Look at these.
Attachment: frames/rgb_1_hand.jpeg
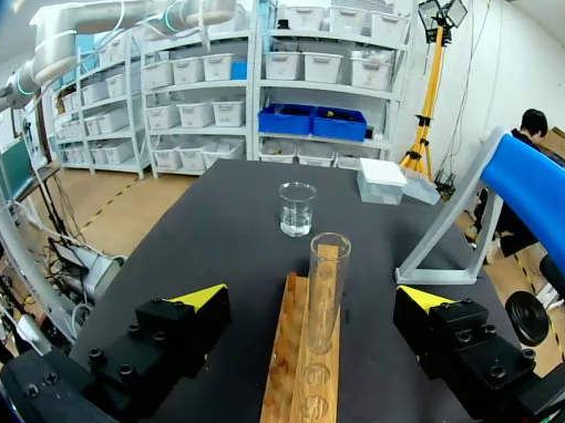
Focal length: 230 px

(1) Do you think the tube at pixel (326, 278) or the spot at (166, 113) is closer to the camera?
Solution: The tube at pixel (326, 278), it seems.
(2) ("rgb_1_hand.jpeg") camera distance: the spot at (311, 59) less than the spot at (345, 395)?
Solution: No
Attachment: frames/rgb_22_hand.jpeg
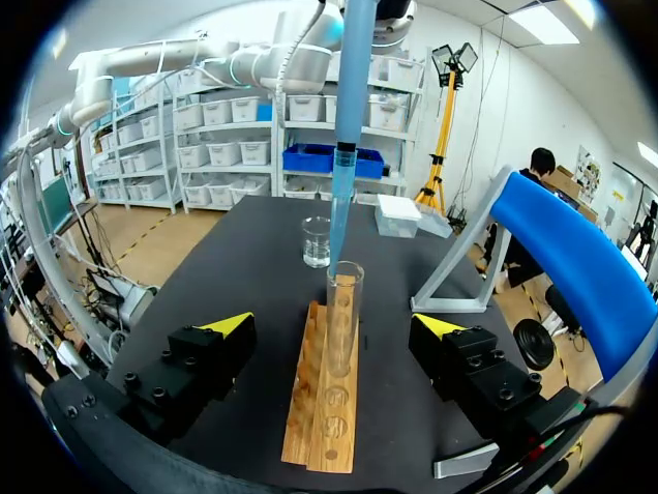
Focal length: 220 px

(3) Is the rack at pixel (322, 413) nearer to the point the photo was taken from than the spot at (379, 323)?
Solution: Yes
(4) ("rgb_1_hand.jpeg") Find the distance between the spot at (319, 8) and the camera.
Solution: Roughly 1257mm from the viewpoint.
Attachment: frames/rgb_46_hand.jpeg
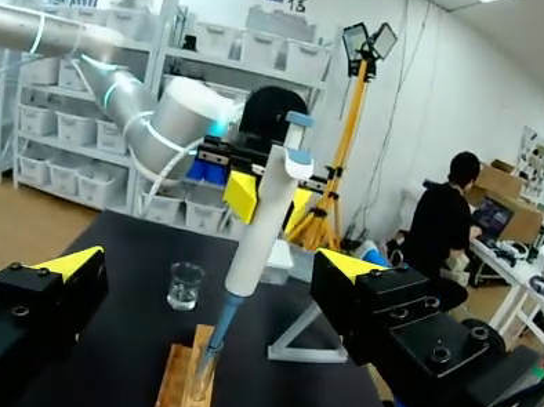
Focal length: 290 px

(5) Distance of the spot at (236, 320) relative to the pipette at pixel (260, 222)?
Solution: That's roughly 442mm.
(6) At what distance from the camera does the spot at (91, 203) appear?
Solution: I'd say 1910mm.
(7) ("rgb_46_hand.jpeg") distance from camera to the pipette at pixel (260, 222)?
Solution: About 205mm from the camera.
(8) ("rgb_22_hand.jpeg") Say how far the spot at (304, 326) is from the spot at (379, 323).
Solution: Best guess: 118mm.
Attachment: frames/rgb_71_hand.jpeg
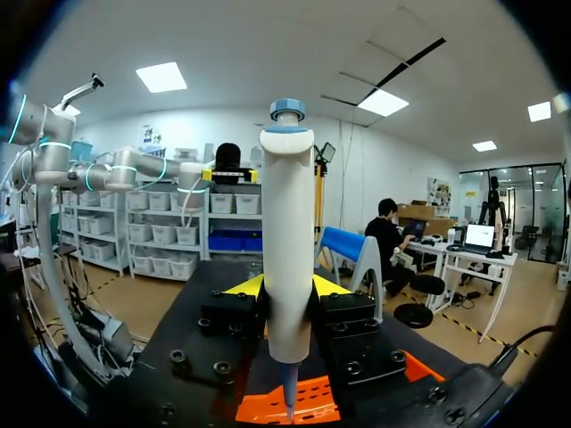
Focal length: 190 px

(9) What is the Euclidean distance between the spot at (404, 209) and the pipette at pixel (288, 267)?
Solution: roughly 3581mm
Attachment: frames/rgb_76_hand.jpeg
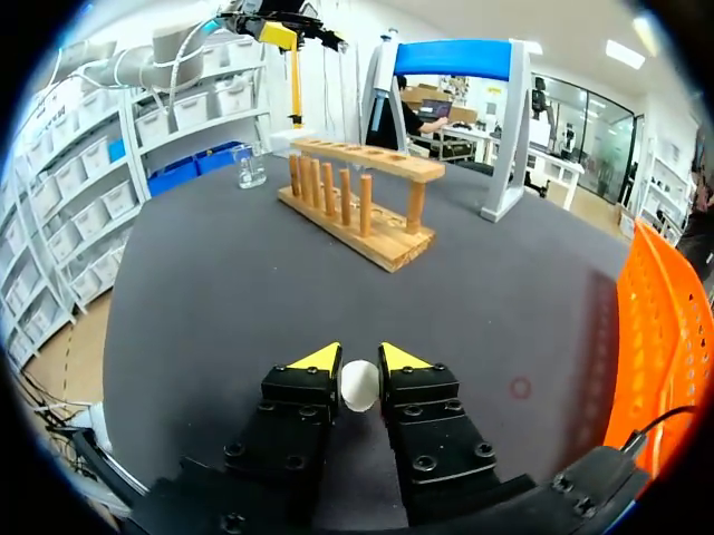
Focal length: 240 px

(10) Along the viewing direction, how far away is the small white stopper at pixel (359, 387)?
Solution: About 87mm from the camera.
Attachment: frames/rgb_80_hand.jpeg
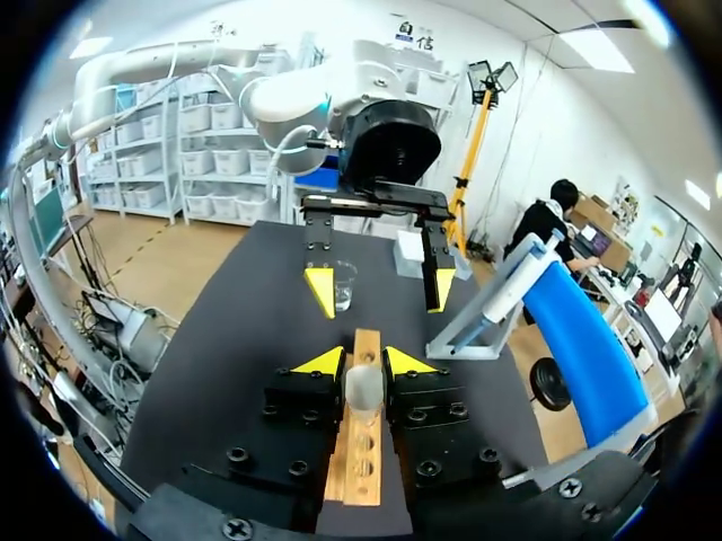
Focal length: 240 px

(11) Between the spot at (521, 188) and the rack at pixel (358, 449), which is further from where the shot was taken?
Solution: The spot at (521, 188), I'd say.
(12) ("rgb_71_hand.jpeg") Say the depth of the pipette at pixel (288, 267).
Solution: Around 80mm.
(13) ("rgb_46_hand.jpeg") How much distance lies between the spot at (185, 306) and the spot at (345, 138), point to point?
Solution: Around 1658mm.
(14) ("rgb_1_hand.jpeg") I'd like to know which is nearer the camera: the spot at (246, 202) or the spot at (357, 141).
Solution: The spot at (246, 202), I think.
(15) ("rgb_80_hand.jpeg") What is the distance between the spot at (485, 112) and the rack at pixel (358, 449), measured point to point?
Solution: Roughly 1939mm.
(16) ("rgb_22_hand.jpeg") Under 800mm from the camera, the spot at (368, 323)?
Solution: Yes
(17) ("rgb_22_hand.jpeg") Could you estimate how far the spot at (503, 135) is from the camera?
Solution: About 1726mm from the camera.
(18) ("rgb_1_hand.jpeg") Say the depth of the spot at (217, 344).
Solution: 257mm from the camera.
